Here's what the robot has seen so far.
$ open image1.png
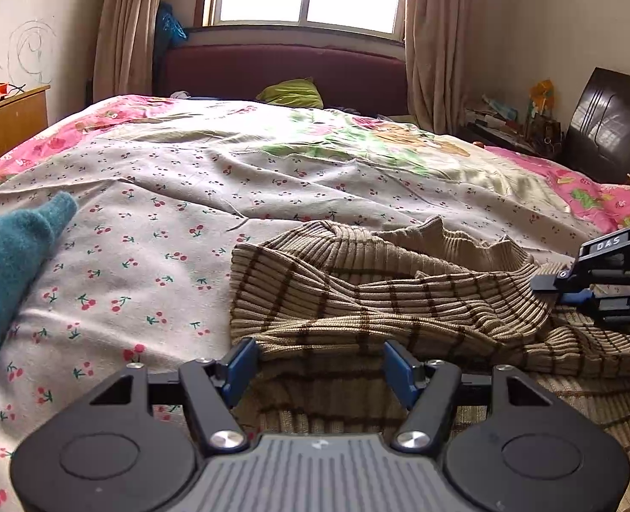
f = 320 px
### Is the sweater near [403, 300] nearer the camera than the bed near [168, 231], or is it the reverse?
the sweater

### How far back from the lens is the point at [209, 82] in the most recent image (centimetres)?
around 174.0 centimeters

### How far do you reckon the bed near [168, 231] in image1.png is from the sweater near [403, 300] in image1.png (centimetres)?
around 21.2 centimeters

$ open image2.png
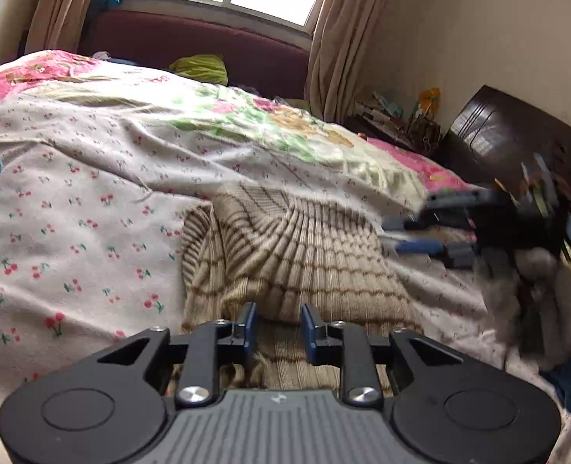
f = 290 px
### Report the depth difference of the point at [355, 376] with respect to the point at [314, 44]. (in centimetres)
around -160.3 centimeters

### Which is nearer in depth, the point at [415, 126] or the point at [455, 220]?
the point at [455, 220]

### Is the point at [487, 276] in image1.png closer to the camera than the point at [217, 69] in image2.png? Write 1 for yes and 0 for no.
1

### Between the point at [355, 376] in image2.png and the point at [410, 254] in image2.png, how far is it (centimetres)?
around 38.1 centimeters

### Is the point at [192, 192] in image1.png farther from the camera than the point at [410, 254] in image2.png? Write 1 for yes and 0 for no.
0

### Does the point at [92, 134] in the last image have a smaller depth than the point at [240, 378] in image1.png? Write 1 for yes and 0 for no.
0

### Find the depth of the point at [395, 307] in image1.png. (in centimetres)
around 21.0 centimeters

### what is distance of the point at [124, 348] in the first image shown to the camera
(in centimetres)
around 15.5 centimeters

